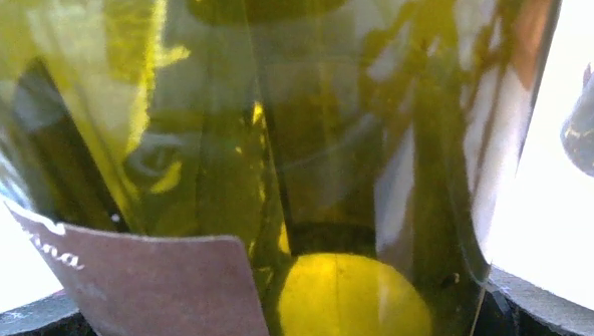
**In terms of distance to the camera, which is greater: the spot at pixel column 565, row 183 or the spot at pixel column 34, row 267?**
The spot at pixel column 34, row 267 is the more distant one.

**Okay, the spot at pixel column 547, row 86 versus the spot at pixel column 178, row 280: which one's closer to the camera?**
Pretty sure it's the spot at pixel column 178, row 280.

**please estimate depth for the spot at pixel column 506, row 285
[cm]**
I'd estimate 9.4 centimetres.

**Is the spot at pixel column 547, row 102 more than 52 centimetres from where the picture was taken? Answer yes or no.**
no

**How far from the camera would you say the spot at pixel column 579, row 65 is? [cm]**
About 30.7 centimetres from the camera.

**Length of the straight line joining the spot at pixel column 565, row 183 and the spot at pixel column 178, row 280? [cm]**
Close to 29.9 centimetres.

